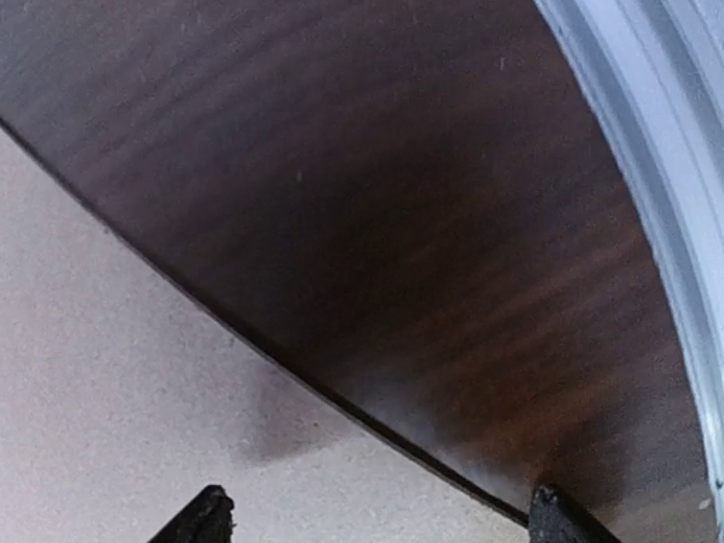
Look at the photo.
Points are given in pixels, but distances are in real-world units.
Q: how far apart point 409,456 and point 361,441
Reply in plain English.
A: approx 1.1 centimetres
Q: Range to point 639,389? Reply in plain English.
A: It's about 8.7 centimetres away.
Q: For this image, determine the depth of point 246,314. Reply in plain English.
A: Point 246,314 sits about 10.0 centimetres away.
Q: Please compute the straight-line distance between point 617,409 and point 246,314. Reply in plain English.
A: roughly 8.1 centimetres
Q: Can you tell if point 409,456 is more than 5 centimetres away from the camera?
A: yes
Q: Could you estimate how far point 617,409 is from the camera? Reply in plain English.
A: 8.8 centimetres from the camera.
